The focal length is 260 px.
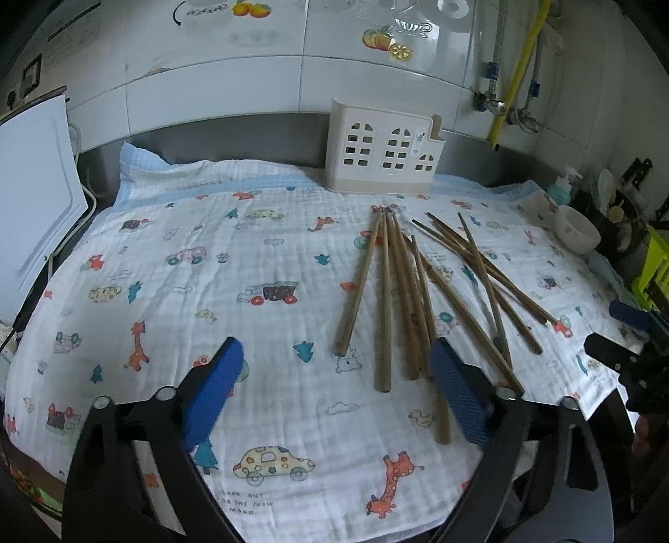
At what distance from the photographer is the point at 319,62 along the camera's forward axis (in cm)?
33.0

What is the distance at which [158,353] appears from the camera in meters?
0.17

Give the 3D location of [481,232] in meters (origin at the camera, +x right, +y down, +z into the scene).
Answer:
(0.228, -0.059, 0.359)

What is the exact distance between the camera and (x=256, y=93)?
0.35 metres

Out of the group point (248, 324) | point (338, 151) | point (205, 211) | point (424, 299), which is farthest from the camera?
point (338, 151)

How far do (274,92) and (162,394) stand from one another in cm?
45.4

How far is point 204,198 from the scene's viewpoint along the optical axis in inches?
13.76

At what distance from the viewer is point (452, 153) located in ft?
1.57

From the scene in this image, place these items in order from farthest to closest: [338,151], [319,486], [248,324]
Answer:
[338,151]
[248,324]
[319,486]

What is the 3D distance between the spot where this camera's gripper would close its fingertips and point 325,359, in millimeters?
67

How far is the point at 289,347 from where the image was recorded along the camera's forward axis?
0.630ft

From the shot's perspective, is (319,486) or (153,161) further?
(153,161)

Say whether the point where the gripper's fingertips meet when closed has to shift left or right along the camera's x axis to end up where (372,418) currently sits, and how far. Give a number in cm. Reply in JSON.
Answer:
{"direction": "right", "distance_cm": 2.5}

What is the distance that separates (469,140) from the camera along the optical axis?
18.12 inches

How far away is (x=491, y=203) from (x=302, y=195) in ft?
1.27

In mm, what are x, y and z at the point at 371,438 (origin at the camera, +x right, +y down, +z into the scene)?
(23, 113, 145)

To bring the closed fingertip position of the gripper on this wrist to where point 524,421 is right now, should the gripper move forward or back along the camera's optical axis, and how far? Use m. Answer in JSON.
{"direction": "back", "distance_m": 0.081}

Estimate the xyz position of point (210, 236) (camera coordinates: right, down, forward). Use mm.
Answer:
(-153, -41, 282)

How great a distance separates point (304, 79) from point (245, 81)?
102 mm

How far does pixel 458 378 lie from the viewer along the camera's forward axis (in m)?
0.08

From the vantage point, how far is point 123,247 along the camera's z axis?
0.25 metres

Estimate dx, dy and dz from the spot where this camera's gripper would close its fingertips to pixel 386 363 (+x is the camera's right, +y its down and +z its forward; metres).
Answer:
(0.038, 0.037, 0.057)

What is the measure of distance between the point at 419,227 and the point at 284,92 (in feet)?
1.05

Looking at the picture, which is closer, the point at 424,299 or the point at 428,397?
the point at 428,397

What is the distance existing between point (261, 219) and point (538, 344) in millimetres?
361

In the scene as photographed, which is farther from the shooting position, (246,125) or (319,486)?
(246,125)

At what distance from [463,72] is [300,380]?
602 mm
